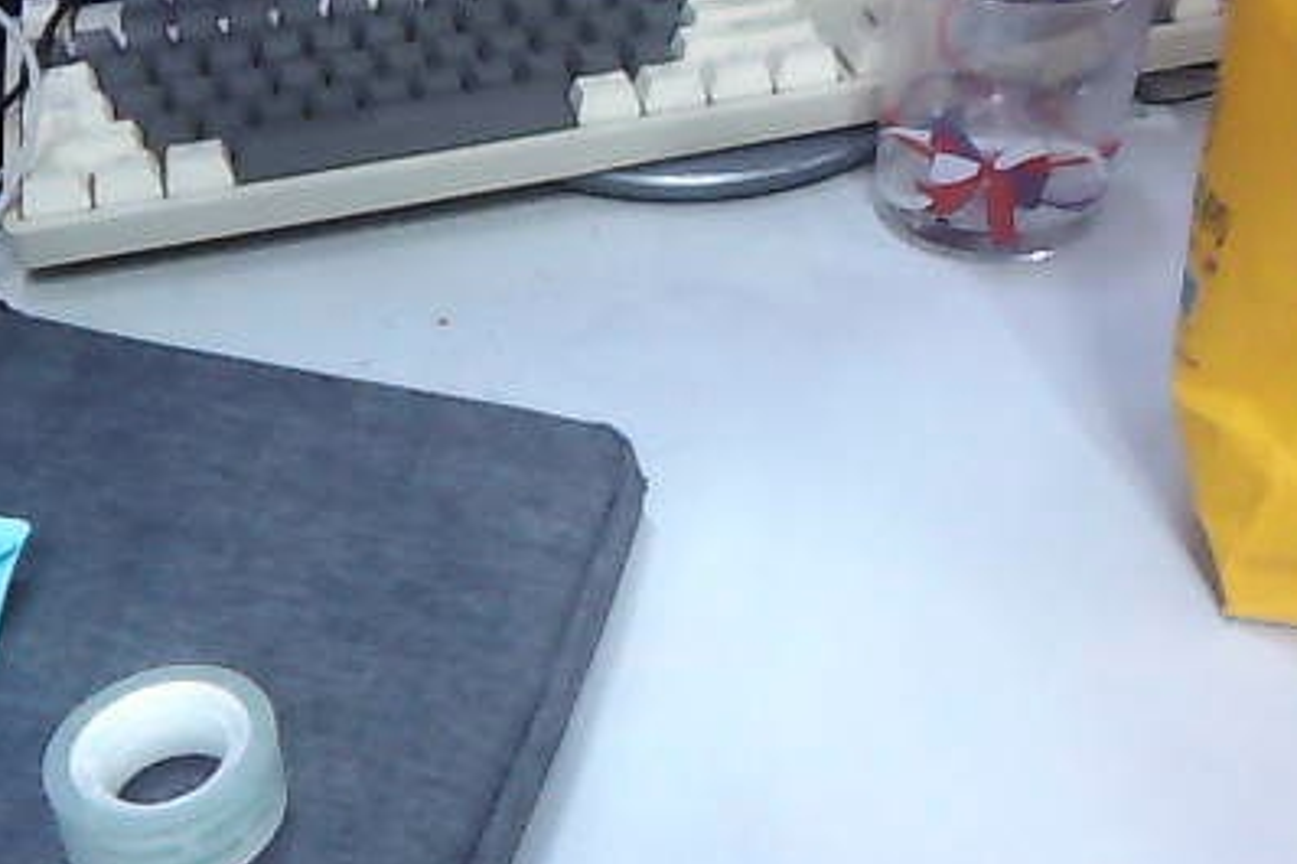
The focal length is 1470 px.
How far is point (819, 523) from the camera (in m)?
0.391
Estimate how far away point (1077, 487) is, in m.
0.396
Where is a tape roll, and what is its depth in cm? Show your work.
Position in the image: (148, 852)
Endpoints: (56, 820), (278, 746)
Size in pixels = √((278 - 56)² + (820 - 746)²) = 234 px
Actual size ≈ 4.4 cm
Distance from the camera = focal length × actual size / size in pixels = 1470 × 4.4 / 234 = 27.6 cm
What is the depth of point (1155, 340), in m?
0.442
